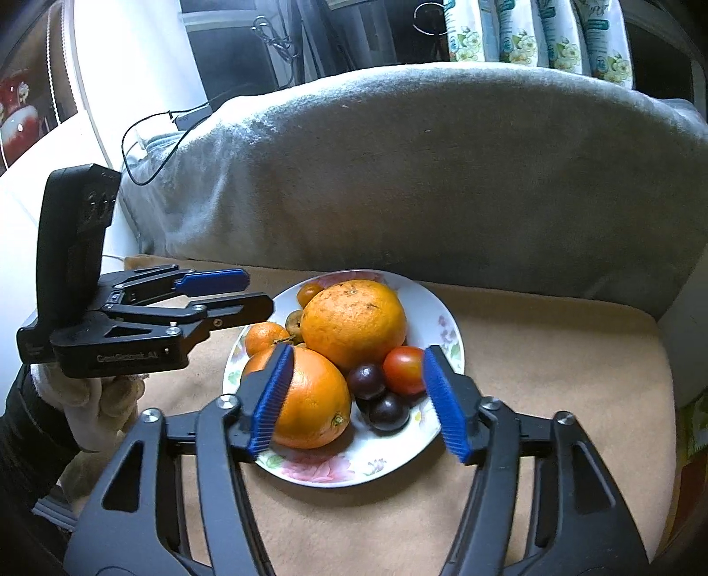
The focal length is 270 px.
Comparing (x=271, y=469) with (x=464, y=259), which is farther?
(x=464, y=259)

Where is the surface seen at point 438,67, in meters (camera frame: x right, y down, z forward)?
(0.051, -0.130, 0.122)

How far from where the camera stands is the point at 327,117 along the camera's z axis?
16.2cm

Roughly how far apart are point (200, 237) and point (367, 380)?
10.30 inches

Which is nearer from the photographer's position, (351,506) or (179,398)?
(351,506)

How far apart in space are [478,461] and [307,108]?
21.4 centimetres

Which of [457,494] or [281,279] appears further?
[281,279]

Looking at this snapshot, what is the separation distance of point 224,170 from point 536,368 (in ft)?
1.01

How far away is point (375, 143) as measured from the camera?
16.5cm

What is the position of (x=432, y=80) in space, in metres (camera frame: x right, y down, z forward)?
(0.046, -0.119, 0.124)

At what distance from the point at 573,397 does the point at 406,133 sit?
0.700 ft

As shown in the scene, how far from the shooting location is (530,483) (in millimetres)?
106

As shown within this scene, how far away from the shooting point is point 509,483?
0.04 m

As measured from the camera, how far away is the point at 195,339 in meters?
0.12

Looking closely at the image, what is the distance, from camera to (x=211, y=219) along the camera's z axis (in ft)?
0.86

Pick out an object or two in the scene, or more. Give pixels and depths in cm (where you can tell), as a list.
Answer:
- white floral plate [447,319]: 18.5 cm
- red tomato [404,370]: 15.3 cm
- cable [123,151]

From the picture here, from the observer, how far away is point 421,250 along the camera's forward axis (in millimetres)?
212

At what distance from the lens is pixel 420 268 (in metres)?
0.23
